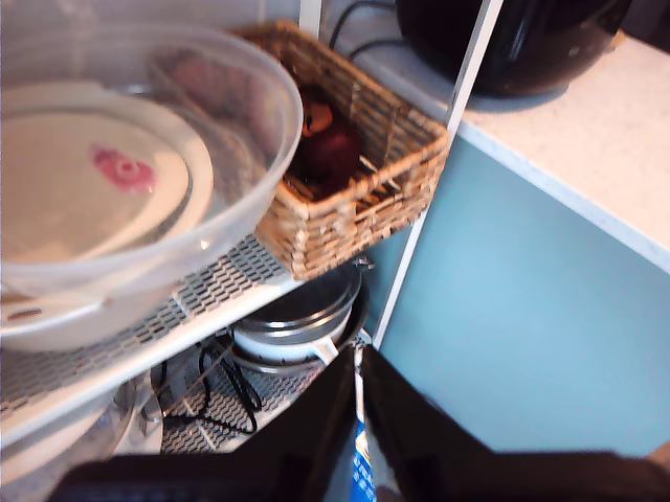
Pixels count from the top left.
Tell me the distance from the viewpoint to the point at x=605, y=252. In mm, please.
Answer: It's 474 mm away.
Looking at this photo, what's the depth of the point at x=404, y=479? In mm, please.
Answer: The point at x=404, y=479 sits about 78 mm away.
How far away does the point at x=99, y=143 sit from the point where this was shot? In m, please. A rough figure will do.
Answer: About 0.38 m.
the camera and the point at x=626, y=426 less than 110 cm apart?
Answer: Yes.
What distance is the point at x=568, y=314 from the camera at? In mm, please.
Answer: About 548 mm.
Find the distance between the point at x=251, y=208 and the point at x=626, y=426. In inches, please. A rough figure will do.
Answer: 21 in
